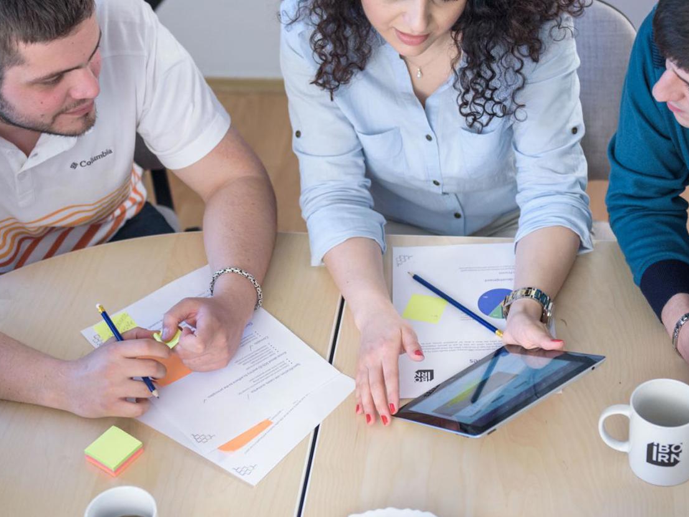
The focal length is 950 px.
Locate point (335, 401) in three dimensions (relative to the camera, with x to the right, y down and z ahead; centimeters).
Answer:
(-1, 19, 126)

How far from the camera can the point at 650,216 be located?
151 centimetres

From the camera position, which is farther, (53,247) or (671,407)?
(53,247)

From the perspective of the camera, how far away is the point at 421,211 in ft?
6.01

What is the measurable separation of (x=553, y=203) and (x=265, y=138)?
79.8 inches

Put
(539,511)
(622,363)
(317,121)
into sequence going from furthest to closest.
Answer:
(317,121), (622,363), (539,511)

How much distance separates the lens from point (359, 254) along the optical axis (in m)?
1.47

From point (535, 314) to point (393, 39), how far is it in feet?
1.54

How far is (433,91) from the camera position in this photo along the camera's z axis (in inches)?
63.2

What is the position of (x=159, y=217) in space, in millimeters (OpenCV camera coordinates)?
(-391, -87, 1996)

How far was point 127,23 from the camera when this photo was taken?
1.60m

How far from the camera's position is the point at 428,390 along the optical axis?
49.8 inches

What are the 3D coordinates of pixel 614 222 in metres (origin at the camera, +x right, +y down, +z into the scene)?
(0.43, -0.06, 1.54)

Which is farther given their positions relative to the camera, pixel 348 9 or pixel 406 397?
pixel 348 9

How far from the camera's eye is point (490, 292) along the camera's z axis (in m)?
1.44

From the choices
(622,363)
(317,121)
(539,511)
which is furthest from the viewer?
(317,121)

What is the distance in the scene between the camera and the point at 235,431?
122cm

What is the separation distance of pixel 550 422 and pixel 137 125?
909mm

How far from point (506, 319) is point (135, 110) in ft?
2.45

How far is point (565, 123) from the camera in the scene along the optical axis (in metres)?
1.58

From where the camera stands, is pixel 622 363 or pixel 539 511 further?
pixel 622 363

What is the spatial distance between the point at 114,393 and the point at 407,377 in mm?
389

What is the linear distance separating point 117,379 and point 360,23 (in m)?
0.69
